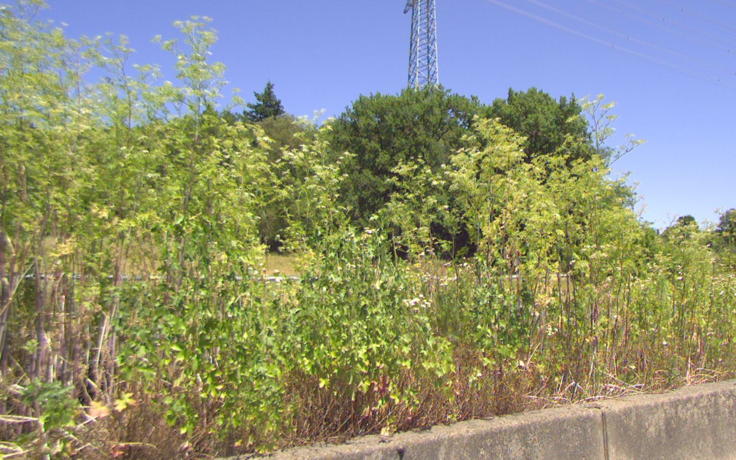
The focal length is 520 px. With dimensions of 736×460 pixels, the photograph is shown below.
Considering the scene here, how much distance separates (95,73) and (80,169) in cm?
49

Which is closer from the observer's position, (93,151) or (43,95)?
(43,95)

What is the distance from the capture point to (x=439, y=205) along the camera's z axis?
311 centimetres

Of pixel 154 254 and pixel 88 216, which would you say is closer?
pixel 154 254

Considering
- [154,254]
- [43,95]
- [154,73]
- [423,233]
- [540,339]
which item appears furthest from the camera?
[423,233]

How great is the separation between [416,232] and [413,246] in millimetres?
307

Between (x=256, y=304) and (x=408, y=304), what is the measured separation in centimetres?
114

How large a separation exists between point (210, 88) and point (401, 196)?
6.17 feet

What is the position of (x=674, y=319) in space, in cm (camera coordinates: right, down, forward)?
(239, 66, 384)

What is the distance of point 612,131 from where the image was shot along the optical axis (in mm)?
3201

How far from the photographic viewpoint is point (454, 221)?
3107mm

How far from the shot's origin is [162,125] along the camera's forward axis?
2313mm

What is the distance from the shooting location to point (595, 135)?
323cm

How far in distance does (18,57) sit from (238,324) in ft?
4.58

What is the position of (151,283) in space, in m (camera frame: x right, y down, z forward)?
(-0.91, 0.22, 2.27)

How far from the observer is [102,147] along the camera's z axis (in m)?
2.91

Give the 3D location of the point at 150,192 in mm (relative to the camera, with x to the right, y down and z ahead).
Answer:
(-871, -140, 2202)

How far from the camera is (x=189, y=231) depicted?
2180mm

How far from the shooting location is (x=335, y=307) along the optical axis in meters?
2.18

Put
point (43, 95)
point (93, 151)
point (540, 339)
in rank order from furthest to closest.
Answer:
point (540, 339) → point (93, 151) → point (43, 95)

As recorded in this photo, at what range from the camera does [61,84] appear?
2595 mm

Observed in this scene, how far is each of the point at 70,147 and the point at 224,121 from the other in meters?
0.88
